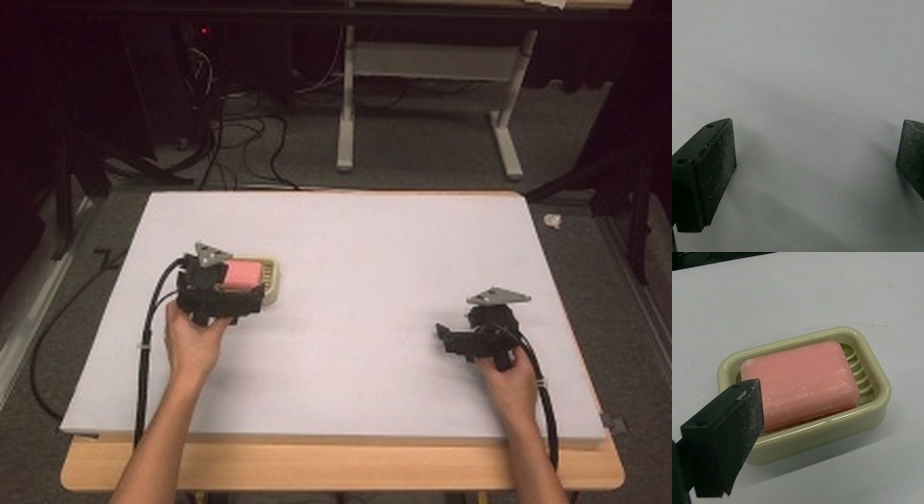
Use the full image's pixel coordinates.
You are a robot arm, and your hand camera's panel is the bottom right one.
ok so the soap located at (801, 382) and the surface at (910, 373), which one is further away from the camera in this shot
surface at (910, 373)
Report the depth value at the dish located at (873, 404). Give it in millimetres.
153
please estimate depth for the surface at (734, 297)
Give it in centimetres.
28.2
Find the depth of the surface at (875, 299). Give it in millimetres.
256
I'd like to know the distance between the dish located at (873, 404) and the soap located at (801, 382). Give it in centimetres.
5.2
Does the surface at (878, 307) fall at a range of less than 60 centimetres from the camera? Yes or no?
Yes
